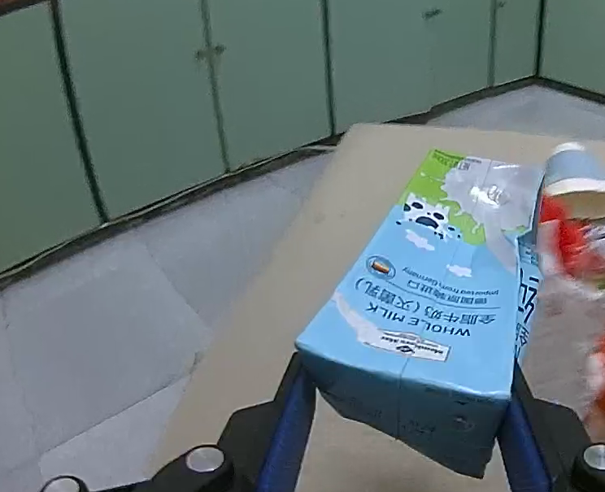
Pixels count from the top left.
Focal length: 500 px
<question>Checking: how far is point column 147, row 271 from my camera right now? Answer in feet. Roughly is fine. Write numbers in words.</question>
<answer>four feet</answer>
<question>distance from camera to point column 524, row 51? Answer in feet. Roughly is fine. Write numbers in words.</question>
<answer>seven feet</answer>
<question>Between point column 132, row 459 and point column 559, row 15, which is nearer the lens?</question>
<answer>point column 132, row 459</answer>
<question>Guess how far point column 467, row 122 is from the lens. Answer in feet. Roughly is fine. Write numbers in words.</question>
<answer>six feet</answer>
<question>How long would a straight line from point column 132, row 459 to point column 524, row 51 be? Answer in feet. Roughly is fine. Write numbers in words.</question>
<answer>eight feet</answer>
<question>Say which is more distant from the camera: point column 411, row 474 or point column 118, row 229.</question>
<answer>point column 118, row 229</answer>
<question>In three-dimensional space, how far apart are point column 411, row 474 and point column 467, row 122? Answer in feet. Roughly is fine. Write numbers in words.</question>
<answer>six feet</answer>
